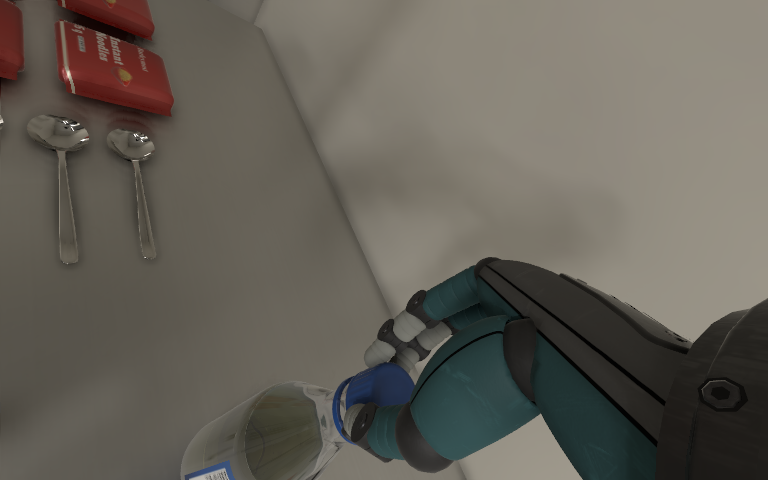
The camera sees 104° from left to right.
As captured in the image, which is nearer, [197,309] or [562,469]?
[197,309]

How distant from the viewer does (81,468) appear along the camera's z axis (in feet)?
0.732

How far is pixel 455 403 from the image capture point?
0.073 m

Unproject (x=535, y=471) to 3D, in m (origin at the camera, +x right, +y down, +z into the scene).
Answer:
(0.188, 0.288, 0.377)

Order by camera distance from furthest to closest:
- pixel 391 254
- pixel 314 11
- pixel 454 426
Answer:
pixel 314 11
pixel 391 254
pixel 454 426

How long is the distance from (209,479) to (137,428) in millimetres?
99

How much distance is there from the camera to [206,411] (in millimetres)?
288

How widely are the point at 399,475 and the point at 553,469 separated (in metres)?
0.185

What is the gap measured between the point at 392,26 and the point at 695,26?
389 millimetres

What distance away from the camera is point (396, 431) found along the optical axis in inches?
3.41

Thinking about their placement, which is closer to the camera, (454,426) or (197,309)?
(454,426)

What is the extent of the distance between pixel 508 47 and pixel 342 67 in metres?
0.327

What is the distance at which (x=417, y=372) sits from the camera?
488 millimetres

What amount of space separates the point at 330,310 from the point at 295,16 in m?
0.667

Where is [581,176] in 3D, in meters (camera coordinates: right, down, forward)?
(0.219, -0.071, 0.337)

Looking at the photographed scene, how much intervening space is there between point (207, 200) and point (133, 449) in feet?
0.919

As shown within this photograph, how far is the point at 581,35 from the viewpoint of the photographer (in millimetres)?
334

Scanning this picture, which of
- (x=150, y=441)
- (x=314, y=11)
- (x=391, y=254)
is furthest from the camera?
(x=314, y=11)

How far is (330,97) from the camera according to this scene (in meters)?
0.615

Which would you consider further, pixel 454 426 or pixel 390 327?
pixel 390 327

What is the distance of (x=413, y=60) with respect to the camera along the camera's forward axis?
48.0 centimetres

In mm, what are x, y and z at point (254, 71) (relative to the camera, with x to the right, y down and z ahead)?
(-279, -364, 655)

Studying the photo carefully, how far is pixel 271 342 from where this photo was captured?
0.363 m
